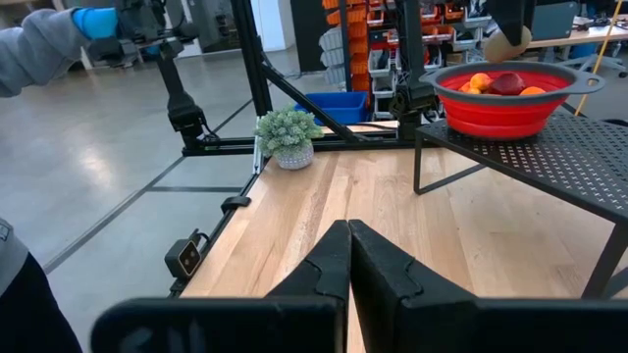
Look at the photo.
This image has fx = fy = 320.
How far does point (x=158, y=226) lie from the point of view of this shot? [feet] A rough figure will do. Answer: 7
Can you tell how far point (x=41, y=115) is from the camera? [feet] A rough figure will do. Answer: 16
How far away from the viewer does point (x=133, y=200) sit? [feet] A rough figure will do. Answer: 8
